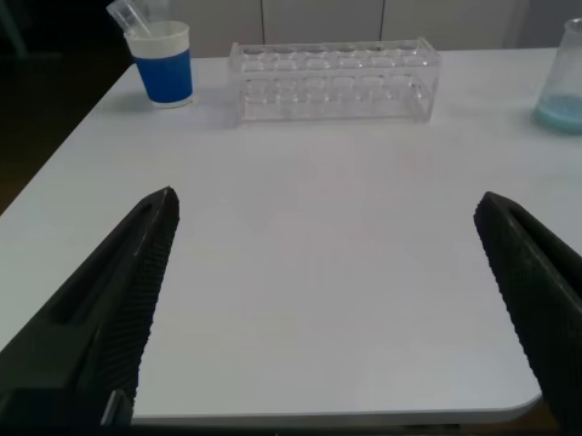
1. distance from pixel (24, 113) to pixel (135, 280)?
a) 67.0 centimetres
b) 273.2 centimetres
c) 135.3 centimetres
b)
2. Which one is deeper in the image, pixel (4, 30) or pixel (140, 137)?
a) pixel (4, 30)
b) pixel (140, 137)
a)
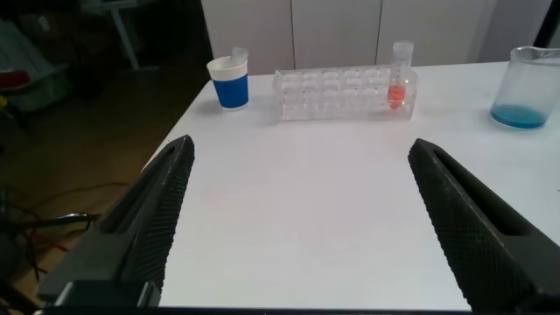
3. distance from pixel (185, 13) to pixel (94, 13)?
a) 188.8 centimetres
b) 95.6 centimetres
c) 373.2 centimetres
b)
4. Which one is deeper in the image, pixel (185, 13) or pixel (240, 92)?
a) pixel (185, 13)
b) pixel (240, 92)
a)
